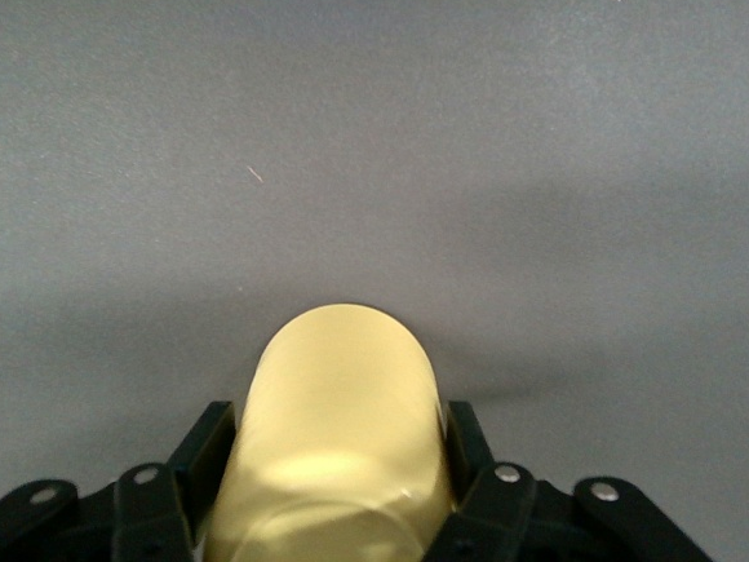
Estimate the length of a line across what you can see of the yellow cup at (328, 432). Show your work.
Real size: about 5.4 cm
Edge pixels: (238, 432), (442, 432)
Size in the image = 442 - 238 = 204 px
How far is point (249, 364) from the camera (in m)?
0.182
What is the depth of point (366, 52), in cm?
16.8
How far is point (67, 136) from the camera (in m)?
0.169
